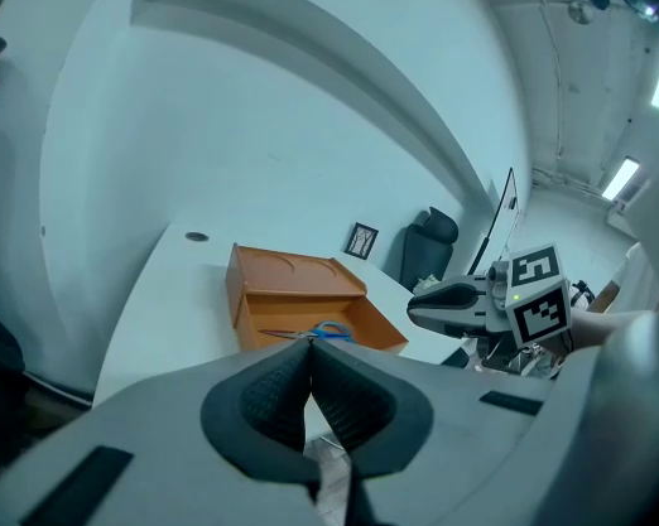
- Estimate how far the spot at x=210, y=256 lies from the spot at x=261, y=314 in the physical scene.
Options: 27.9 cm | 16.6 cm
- 27.9 cm
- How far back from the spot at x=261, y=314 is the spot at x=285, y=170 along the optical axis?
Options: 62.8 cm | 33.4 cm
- 33.4 cm
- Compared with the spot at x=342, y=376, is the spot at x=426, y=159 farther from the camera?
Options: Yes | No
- Yes
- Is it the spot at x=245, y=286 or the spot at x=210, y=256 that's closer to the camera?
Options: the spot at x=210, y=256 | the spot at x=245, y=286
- the spot at x=245, y=286
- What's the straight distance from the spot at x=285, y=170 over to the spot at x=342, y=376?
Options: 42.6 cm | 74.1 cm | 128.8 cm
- 74.1 cm
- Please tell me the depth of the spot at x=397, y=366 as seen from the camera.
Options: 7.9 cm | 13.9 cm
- 7.9 cm
